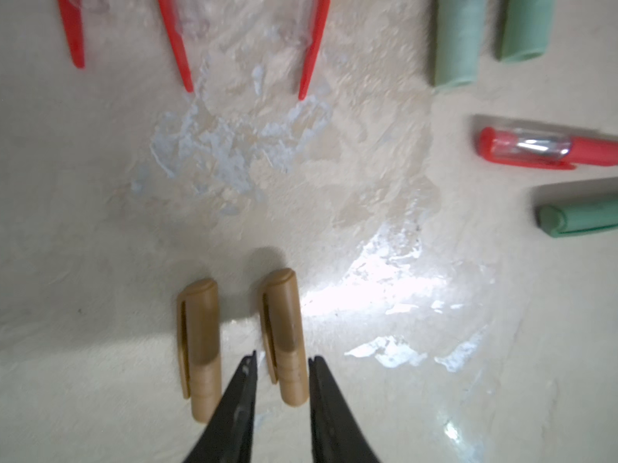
Find the depth of the stubby bronze-gold plastic pen cap at [284, 333].
A) 0.229 metres
B) 0.050 metres
C) 0.107 metres
C
Camera-to-point [389, 46] range?
A) 0.099 metres
B) 0.430 metres
C) 0.206 metres
D) 0.047 metres
A
Give me the range from the camera to point [169, 253].
A) 0.098 metres
B) 0.065 metres
C) 0.149 metres
D) 0.043 metres
A
What's the depth to point [522, 98]?
A) 0.182 metres
B) 0.117 metres
B
what depth is point [253, 242] at
A) 0.105 metres
B) 0.208 metres
A
